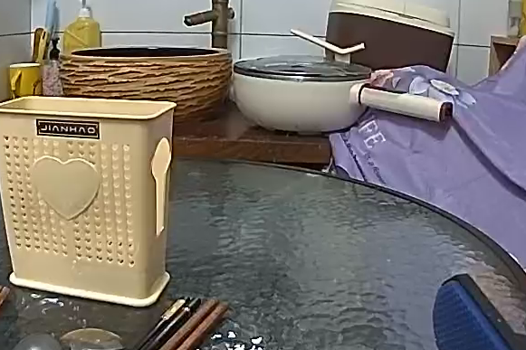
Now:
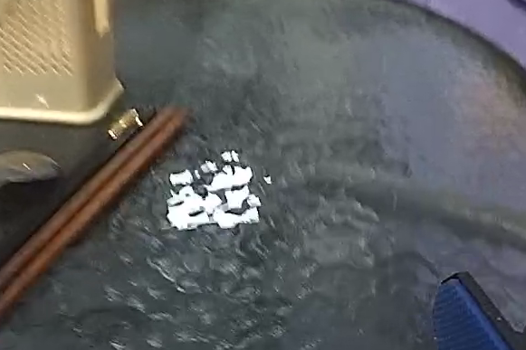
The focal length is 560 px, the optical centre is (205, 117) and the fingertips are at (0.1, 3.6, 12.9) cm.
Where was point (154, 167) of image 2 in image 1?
[202, 347]
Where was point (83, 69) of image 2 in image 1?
[144, 264]
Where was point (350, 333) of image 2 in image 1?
out of view
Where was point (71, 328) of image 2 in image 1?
out of view
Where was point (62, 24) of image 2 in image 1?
[129, 227]
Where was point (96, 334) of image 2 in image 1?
out of view
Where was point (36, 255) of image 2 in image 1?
out of view
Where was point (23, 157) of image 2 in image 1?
[95, 332]
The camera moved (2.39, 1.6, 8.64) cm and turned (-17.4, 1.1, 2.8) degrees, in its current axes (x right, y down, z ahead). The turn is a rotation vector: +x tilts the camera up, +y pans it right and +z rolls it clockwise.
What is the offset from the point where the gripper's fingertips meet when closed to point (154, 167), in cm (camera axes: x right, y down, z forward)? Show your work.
In image 1: (202, 347)
Lens distortion: large, but it mostly cancels out here
Without the rotation = (202, 347) rotated by (17.4, -1.1, -2.8) degrees = (198, 166)
Parallax in x = 198 - 154 = 44 px
Pixels from centre = 198 - 205 = -7 px
Depth = (focal length * move right - pixels from centre * move ahead) / parallax = (560 * 2.39 - (-7) * 8.64) / 44 = (1338.4 - (-60.48)) / 44 = 1398.88 / 44 = 31.8 cm
Right of the camera = (x - centre x) * depth / focal length = (154 - 205) * 31.8 / 560 = -2.9 cm
Down from the camera = (y - centre y) * depth / focal length = (167 - 117) * 31.8 / 560 = 2.8 cm
From the fingertips = (right, down, depth) - fingertips = (-2.9, 2.8, 31.8) - (0.1, 3.6, 12.9) = (-3.0, -0.8, 18.9) cm
Between the fingers? no
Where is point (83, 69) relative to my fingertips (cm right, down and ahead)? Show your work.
In image 1: (144, 264)
Lens distortion: small
Without the rotation = (144, 264) rotated by (17.4, -1.1, -2.8) degrees = (138, 94)
Parallax in x = 138 - 83 = 55 px
Pixels from centre = 138 - 205 = -67 px
Depth = (focal length * move right - pixels from centre * move ahead) / parallax = (560 * 2.39 - (-67) * 8.64) / 55 = (1338.4 - (-578.88)) / 55 = 1917.28 / 55 = 34.9 cm
Right of the camera = (x - centre x) * depth / focal length = (83 - 205) * 34.9 / 560 = -7.6 cm
Down from the camera = (y - centre y) * depth / focal length = (69 - 117) * 34.9 / 560 = -3.0 cm
From the fingertips = (right, down, depth) - fingertips = (-7.6, -3.0, 34.9) - (0.1, 3.6, 12.9) = (-7.7, -6.6, 22.0) cm
Between the fingers? no
